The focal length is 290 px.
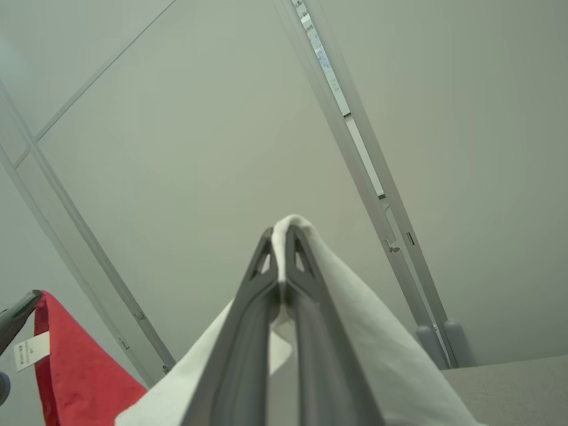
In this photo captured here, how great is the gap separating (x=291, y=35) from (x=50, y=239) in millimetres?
1056

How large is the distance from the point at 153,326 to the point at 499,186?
1185 mm

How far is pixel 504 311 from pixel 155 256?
99.9cm

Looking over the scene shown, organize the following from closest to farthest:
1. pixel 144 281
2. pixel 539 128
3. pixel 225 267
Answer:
pixel 539 128, pixel 225 267, pixel 144 281

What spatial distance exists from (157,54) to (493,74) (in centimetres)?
77.3

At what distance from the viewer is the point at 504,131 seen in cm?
55.3

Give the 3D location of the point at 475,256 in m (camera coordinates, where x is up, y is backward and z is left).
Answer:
(-0.095, -0.648, -0.420)

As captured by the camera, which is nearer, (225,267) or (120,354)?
(225,267)

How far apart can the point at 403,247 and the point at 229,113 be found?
54.4cm

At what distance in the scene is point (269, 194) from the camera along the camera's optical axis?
30.66 inches

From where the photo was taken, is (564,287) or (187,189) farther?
(187,189)

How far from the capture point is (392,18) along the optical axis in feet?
1.852

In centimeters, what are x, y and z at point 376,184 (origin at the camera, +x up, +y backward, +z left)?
(6.5, -68.5, -21.3)

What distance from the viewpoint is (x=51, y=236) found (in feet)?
3.313

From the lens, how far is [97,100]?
2.845ft

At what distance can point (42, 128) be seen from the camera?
0.968 metres

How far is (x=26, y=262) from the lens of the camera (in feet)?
2.938

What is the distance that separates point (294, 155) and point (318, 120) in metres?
0.101

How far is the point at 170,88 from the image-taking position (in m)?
0.773

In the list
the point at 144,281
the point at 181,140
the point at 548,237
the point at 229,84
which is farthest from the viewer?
the point at 144,281

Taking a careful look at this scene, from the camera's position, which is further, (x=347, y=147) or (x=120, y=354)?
(x=120, y=354)

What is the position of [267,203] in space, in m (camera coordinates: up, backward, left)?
(0.025, -0.788, 0.045)

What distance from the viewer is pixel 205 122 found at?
772mm
